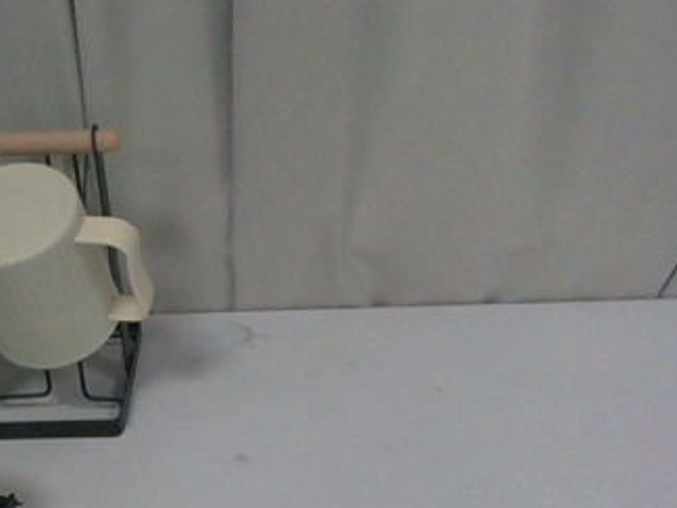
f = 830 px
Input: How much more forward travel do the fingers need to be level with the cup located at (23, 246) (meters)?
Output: 0.311
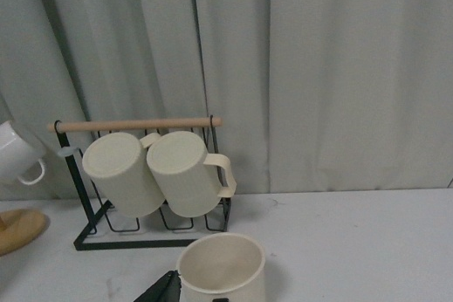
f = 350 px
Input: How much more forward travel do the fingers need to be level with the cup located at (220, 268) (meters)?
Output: 0.252
